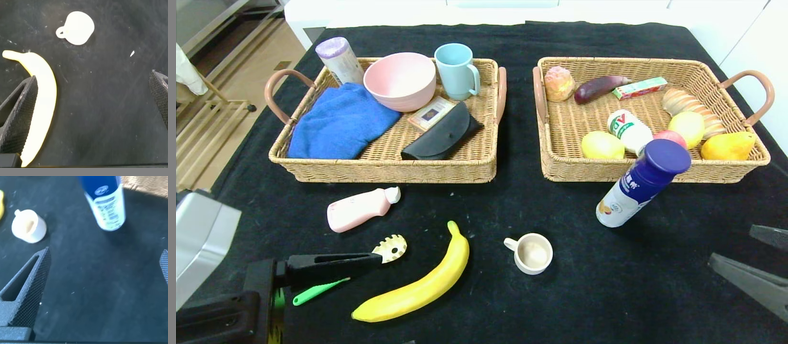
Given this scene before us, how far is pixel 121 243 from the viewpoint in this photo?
0.265 metres

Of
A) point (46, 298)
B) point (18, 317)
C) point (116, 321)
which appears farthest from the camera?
point (46, 298)

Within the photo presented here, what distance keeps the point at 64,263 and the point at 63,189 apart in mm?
164

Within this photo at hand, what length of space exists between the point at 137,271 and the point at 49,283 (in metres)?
0.161

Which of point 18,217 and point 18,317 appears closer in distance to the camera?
point 18,317

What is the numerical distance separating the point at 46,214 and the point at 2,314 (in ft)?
0.931

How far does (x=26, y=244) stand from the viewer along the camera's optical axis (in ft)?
1.074

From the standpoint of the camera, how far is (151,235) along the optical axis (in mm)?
252

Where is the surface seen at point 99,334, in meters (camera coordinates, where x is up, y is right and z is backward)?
(-0.121, 0.025, -0.241)

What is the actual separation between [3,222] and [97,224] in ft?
0.743

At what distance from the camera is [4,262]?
1.096 feet

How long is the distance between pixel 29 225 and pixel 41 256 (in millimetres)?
213

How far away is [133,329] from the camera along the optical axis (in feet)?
0.744

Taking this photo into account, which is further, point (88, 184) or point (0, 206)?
point (0, 206)

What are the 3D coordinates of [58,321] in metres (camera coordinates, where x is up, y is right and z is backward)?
(-0.107, -0.045, -0.269)

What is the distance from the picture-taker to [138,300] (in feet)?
0.770

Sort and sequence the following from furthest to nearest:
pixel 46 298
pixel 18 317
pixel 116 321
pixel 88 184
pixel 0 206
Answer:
pixel 0 206, pixel 46 298, pixel 116 321, pixel 88 184, pixel 18 317

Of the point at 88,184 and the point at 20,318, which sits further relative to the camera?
the point at 88,184

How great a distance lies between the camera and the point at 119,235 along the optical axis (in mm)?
269

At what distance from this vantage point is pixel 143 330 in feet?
0.729

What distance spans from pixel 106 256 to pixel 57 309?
0.422 ft

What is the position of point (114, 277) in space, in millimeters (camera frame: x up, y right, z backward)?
(-30, 53, -254)

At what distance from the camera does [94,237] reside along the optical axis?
0.928 ft
